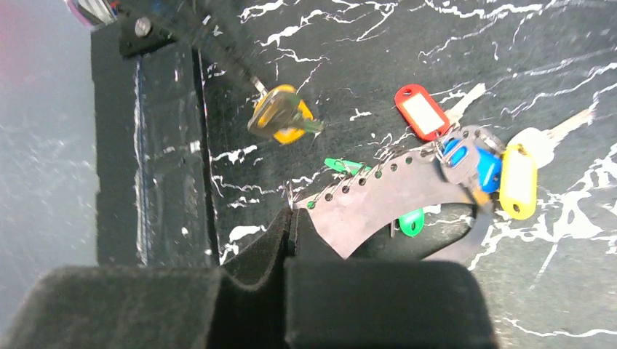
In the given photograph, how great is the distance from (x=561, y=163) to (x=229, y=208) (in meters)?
0.232

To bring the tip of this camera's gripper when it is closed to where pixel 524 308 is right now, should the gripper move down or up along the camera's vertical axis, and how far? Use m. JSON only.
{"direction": "down", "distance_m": 0.060}

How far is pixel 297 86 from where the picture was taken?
25.9 cm

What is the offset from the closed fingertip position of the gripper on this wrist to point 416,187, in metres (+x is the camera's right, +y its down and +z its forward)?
(0.068, -0.012, 0.026)

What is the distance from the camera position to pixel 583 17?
0.670 ft

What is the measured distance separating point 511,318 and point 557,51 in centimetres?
17.4

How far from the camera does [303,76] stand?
25.8 centimetres

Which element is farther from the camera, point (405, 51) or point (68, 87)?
point (68, 87)

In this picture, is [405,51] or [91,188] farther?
[91,188]

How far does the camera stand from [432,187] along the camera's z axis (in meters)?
0.178

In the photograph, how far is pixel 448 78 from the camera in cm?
22.3

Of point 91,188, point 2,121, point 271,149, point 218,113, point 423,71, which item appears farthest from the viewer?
point 2,121

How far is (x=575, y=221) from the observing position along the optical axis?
0.186 meters

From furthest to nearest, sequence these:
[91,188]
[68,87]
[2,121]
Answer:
[2,121], [68,87], [91,188]

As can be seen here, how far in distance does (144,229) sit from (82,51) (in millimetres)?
226

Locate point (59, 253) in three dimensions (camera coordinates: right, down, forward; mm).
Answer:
(-243, 74, 303)

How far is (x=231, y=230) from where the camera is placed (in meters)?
0.252

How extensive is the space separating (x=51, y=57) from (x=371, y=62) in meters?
0.373

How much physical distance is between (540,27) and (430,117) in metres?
0.094

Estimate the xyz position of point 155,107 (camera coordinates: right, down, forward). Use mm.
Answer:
(-148, -67, 303)

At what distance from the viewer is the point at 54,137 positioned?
33.6 cm

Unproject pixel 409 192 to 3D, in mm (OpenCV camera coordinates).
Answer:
(56, 8, 175)

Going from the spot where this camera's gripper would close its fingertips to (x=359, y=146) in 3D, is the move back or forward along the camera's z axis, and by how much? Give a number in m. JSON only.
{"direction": "forward", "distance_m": 0.084}

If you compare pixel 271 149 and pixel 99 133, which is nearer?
pixel 271 149

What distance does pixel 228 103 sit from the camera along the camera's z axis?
0.275m

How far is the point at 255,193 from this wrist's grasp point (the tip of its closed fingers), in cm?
10.9

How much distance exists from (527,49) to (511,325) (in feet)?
0.587
